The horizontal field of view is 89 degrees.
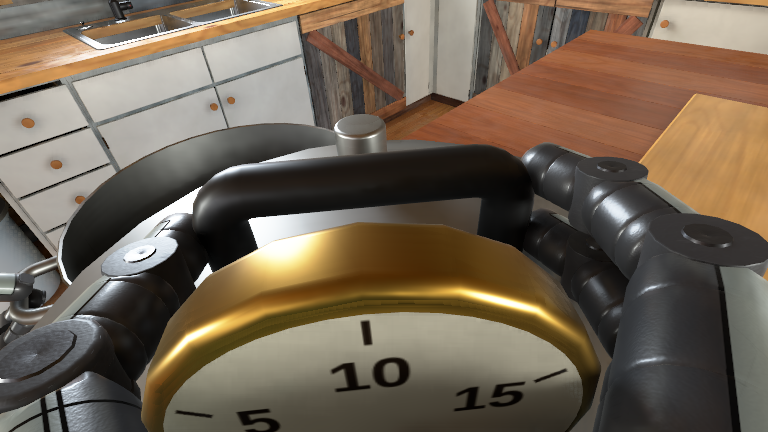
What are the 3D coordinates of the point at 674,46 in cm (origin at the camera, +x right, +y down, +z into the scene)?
(83.6, -48.8, 113.2)

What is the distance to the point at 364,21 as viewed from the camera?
227.1cm

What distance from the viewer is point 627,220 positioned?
0.08 meters

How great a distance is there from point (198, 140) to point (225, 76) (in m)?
1.60

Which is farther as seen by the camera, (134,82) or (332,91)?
(332,91)

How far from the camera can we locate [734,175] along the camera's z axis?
605 mm

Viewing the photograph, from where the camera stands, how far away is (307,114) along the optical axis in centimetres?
223.7

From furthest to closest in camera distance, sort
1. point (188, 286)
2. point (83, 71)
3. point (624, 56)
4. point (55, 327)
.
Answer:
point (83, 71), point (624, 56), point (188, 286), point (55, 327)

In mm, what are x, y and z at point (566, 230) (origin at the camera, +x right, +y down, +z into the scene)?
(55, 4, 118)

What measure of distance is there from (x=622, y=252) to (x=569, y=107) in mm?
898

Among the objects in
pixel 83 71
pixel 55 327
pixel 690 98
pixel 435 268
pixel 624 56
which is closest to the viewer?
pixel 435 268

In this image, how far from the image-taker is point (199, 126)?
181.6cm

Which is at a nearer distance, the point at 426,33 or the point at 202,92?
the point at 202,92

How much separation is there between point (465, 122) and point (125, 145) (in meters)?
1.47

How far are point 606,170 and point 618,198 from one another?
1.3 centimetres

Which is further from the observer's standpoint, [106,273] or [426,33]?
[426,33]

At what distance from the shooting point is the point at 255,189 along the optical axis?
4.23 inches

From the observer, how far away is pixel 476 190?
112 mm

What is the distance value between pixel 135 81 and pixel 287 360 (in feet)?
6.19

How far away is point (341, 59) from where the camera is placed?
2249 mm

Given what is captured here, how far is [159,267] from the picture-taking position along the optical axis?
9.8 cm

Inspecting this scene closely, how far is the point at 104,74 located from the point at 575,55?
5.360 feet

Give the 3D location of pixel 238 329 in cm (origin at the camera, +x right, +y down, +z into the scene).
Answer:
(-1.3, 1.0, 3.6)
